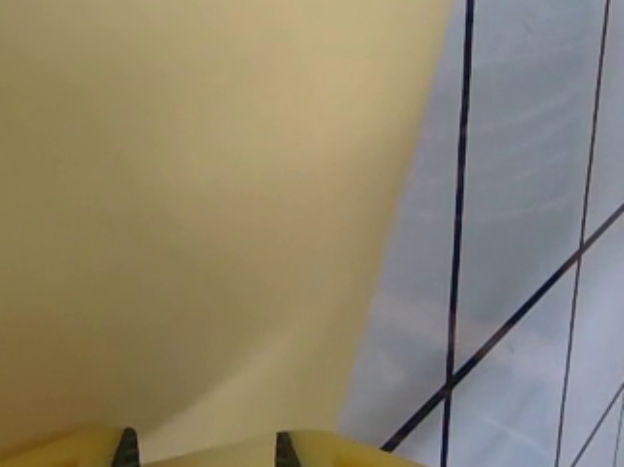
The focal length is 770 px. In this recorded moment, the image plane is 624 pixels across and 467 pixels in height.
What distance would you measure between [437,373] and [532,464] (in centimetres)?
10.8

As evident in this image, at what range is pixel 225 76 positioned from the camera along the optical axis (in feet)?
0.33

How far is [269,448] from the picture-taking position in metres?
0.13

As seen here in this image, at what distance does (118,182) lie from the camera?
8.8 centimetres

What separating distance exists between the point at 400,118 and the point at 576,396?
7.90 inches

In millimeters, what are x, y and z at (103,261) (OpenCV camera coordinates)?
(-25, 3, 89)

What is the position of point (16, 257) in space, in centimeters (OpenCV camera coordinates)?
(-3.1, 0.3, 7.8)

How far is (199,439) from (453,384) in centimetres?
9.8

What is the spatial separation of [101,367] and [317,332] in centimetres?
5.0

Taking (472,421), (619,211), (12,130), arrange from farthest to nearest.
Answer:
(619,211) > (472,421) > (12,130)

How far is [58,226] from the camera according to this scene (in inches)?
3.24

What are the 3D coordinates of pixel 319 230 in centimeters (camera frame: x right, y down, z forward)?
(0.1, -0.1, 12.9)

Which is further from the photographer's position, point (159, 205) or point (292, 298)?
point (292, 298)

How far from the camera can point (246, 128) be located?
10.7 cm

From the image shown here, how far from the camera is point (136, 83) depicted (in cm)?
8.7

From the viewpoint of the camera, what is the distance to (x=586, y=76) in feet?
0.78

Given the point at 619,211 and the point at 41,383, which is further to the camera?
the point at 619,211

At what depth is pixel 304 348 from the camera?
13.2 centimetres

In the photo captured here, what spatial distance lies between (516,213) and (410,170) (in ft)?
0.22

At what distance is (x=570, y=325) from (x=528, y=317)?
49 mm

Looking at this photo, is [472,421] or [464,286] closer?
[464,286]

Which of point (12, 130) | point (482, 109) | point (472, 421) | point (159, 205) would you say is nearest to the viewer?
point (12, 130)

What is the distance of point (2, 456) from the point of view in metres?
0.08
